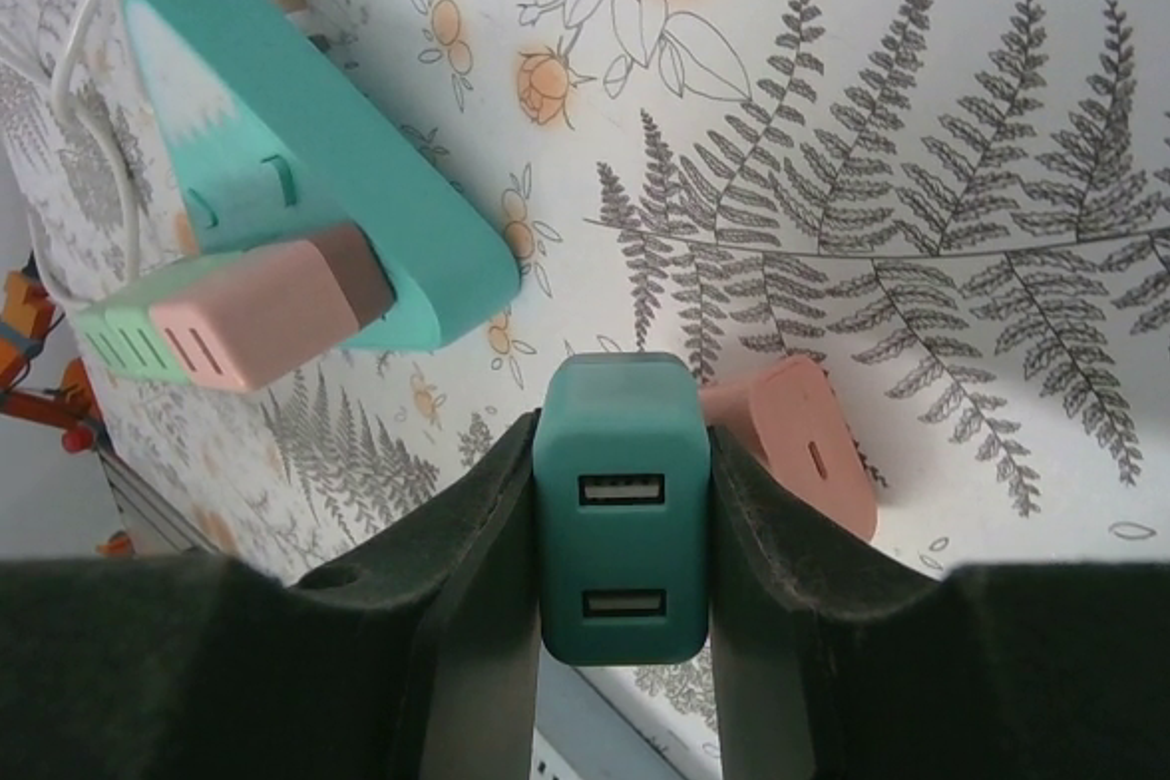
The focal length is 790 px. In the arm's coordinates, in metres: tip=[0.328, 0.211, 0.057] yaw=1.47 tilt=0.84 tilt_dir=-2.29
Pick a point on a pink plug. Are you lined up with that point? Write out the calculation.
Pink plug: at (784, 416)
Where the gripper would land if it went straight down: (756, 362)
Error right in the picture ≈ 0.020 m
Error up in the picture ≈ 0.003 m
Picture right, in the arm's axes = (cos(yaw), sin(yaw)) = (cos(1.47), sin(1.47)) = (0.101, 0.995)
Picture up, in the arm's axes = (-sin(yaw), cos(yaw)) = (-0.995, 0.101)
Move = error right × picture right + error up × picture up = 0.020 × (0.101, 0.995) + 0.003 × (-0.995, 0.101) = (-0.001, 0.020) m
Goal = tip + move = (0.328, 0.211) + (-0.001, 0.020) = (0.327, 0.231) m
Length of the move = √((-0.001)² + 0.020²) = 0.02002 m
Lined up (within 0.02 m)? 0.02002 ≥ 0.02, so no
